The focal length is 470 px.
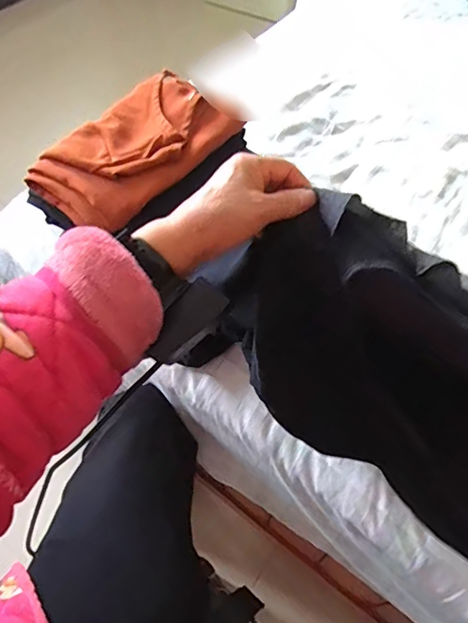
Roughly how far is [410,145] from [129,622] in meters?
0.785

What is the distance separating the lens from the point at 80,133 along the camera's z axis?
605 millimetres

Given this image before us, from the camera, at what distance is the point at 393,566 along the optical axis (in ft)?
1.687

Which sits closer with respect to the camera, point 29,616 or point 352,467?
point 29,616

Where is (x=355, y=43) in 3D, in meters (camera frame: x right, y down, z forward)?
(0.267, -0.592, 1.023)

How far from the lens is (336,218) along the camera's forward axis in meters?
0.349

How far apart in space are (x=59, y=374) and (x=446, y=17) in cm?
125.5

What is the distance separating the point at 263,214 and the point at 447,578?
1.310ft

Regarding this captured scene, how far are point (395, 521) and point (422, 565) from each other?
0.148ft

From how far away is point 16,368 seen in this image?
0.268 m

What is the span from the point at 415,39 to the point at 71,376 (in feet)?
3.684

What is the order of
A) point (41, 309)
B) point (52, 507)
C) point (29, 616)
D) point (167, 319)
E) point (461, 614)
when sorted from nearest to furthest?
point (41, 309)
point (167, 319)
point (29, 616)
point (461, 614)
point (52, 507)

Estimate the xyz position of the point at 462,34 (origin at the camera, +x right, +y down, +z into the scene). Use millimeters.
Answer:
(523, -637, 1068)

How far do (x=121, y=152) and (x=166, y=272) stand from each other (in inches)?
12.08

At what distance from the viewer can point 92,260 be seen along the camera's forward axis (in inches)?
11.72

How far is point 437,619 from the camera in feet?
1.761

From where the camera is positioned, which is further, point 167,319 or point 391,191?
point 391,191

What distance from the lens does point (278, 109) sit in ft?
2.783

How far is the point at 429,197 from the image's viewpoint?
2.378ft

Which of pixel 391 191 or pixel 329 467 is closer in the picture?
pixel 329 467

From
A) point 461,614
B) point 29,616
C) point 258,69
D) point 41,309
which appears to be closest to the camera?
point 41,309

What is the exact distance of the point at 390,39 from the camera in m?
1.044

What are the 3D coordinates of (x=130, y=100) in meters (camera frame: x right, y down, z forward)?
(-0.147, -0.299, 0.654)
